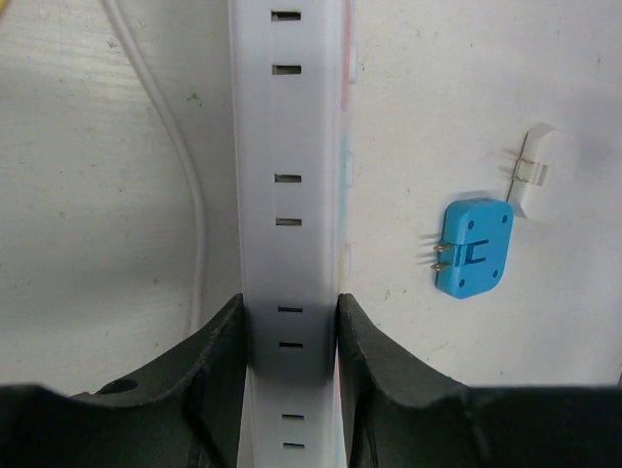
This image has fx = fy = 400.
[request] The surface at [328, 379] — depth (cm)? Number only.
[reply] 13.2
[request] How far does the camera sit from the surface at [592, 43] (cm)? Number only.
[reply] 29.3
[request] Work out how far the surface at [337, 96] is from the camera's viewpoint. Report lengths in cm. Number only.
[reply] 10.8
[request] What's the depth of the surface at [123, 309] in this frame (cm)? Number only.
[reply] 16.8
